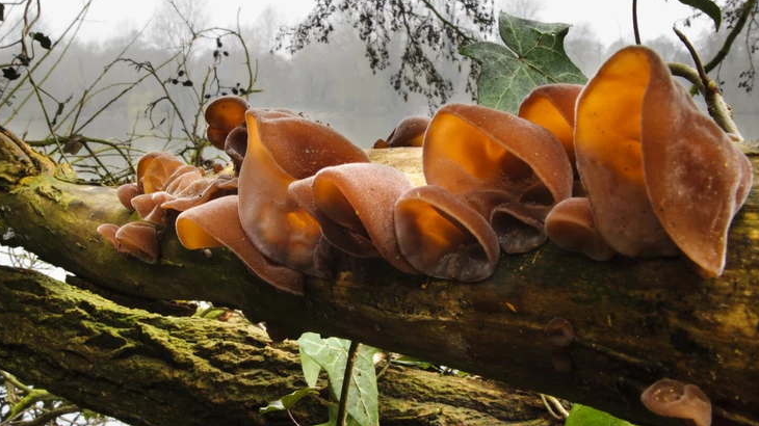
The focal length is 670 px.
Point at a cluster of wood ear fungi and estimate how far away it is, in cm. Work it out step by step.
Pixel: (466, 190)
Edge pixels: (99, 228), (749, 164)
Size in pixels = sqrt((749 - 99)^2 + (228 - 164)^2) = 653 px
True size ≈ 20.0 cm
Depth = focal length * true size / size in pixels = 670 * 20.0 / 653 = 20.5 cm
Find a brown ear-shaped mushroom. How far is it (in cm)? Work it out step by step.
Pixel: (656, 163)
Edge pixels: (605, 63), (711, 273)
Size in pixels = sqrt((711 - 605)^2 + (273 - 63)^2) = 235 px
True size ≈ 6.0 cm
Depth = focal length * true size / size in pixels = 670 * 6.0 / 235 = 17.1 cm
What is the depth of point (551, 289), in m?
0.206
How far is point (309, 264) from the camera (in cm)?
24.2
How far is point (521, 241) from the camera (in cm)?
20.7
